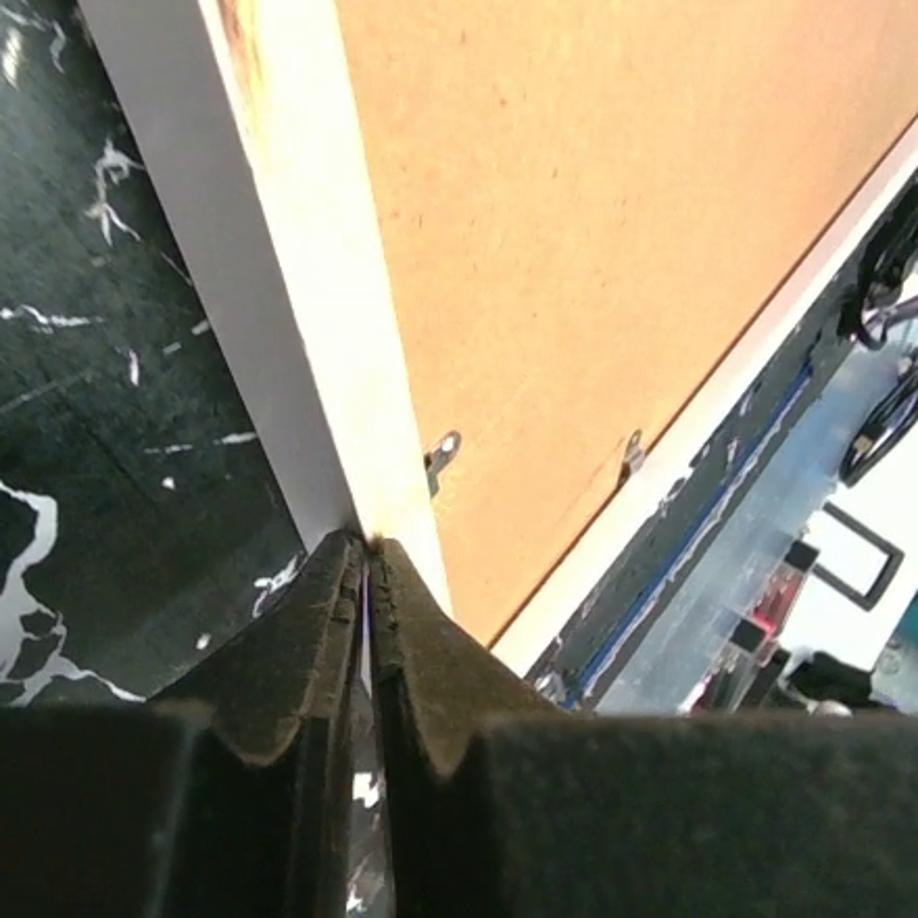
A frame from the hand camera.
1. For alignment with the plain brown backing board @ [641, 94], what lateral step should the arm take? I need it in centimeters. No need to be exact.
Maybe 5 centimeters right.
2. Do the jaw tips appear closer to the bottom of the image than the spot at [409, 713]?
No.
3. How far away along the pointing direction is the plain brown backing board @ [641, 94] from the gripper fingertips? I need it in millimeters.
79 millimeters ahead.
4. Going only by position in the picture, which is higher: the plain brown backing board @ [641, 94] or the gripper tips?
In the picture, the plain brown backing board @ [641, 94] appears higher than the gripper tips.
